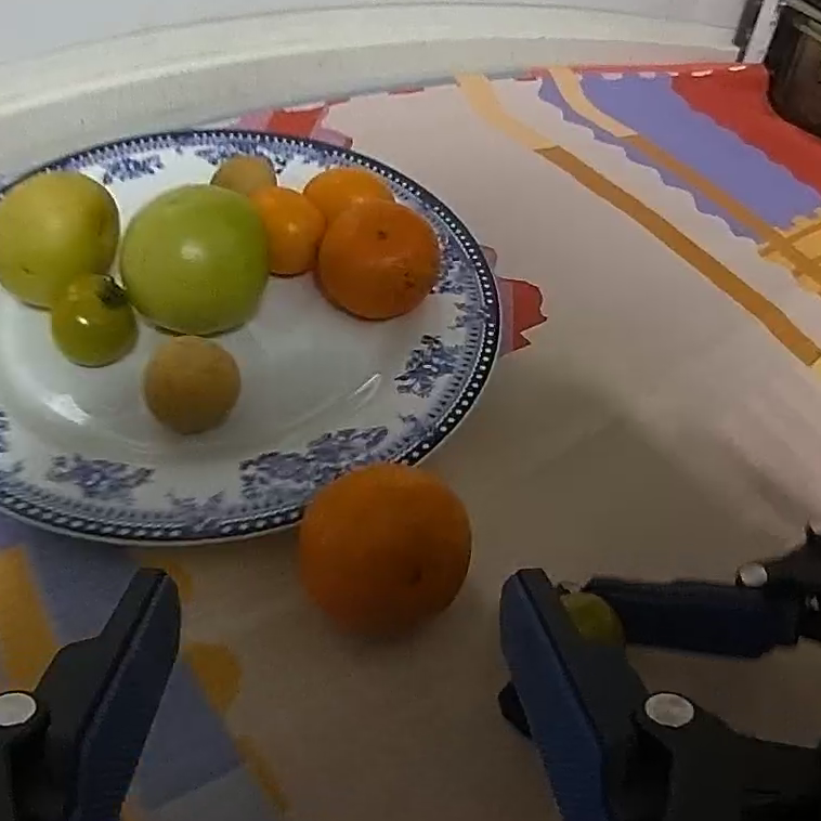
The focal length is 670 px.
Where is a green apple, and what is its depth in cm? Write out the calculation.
Location: (193, 263)
Endpoints: (120, 259), (266, 259)
Span in pixels = 266 - 120 = 146 px
Real span ≈ 4.6 cm
Distance = focal length * real span / span in pixels = 670 * 4.6 / 146 = 21.1 cm
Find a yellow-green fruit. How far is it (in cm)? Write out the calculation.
Location: (186, 381)
Endpoints: (166, 426), (215, 343)
Span in pixels = sqrt((215 - 166)^2 + (426 - 343)^2) = 96 px
Real span ≈ 2.7 cm
Distance = focal length * real span / span in pixels = 670 * 2.7 / 96 = 18.8 cm
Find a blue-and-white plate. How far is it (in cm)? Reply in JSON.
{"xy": [49, 440], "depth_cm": 18.1}
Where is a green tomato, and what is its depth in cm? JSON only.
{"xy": [90, 308], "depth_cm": 19.2}
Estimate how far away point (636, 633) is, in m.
0.149
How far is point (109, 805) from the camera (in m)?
0.070
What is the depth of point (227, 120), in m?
0.315
